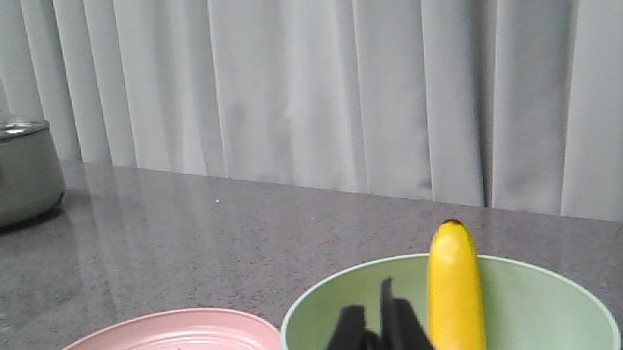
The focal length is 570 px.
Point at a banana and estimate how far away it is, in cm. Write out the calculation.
Position in the image: (456, 328)
Edge pixels: (428, 321), (483, 315)
Size in pixels = √((483 − 428)² + (321 − 315)²) = 55 px
Physical size ≈ 3.7 cm
Depth = focal length × physical size ÷ size in pixels = 570 × 3.7 ÷ 55 = 38.3 cm
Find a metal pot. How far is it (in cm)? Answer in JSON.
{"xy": [31, 181], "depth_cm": 89.2}
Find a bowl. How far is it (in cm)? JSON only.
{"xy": [551, 334], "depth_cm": 39.5}
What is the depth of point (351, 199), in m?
0.927
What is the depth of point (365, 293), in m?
0.430
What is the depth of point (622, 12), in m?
0.696
